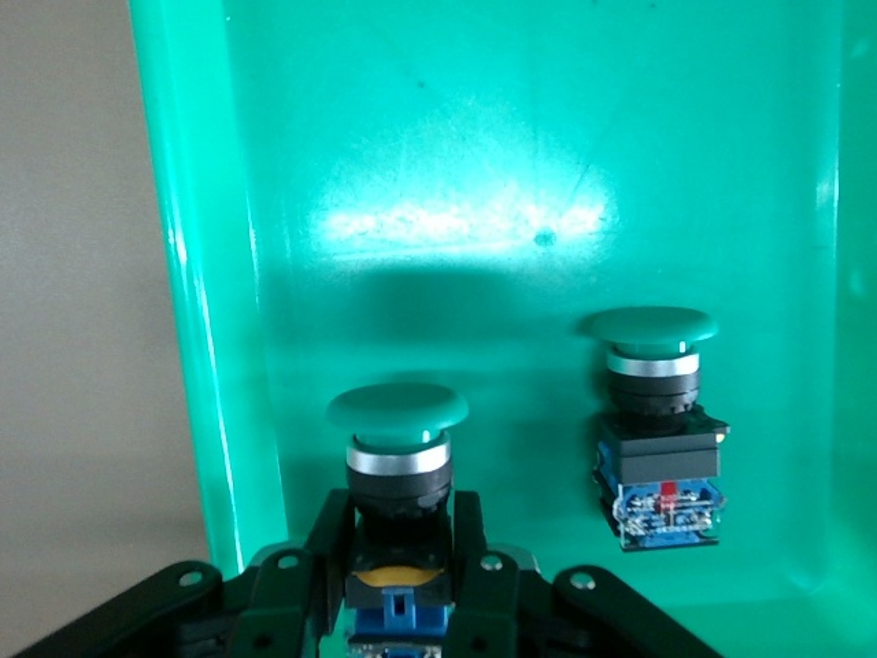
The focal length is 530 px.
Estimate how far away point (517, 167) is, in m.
0.187
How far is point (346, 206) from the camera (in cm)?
18.9
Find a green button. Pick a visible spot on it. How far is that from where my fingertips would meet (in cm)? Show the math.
Where the fingertips would meet: at (407, 524), depth ≈ 16.4 cm
Green button: at (644, 332), depth ≈ 17.5 cm
Forward = object depth - fingertip depth = 17.5 - 16.4 = 1.1 cm
Right of the fingertips ≈ 7.8 cm
Down from the fingertips ≈ -5.9 cm
Distance = √(forward² + right² + down²) = √(1.1² + 7.8² + (-5.9)²) = 9.8 cm
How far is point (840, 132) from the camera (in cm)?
18.4
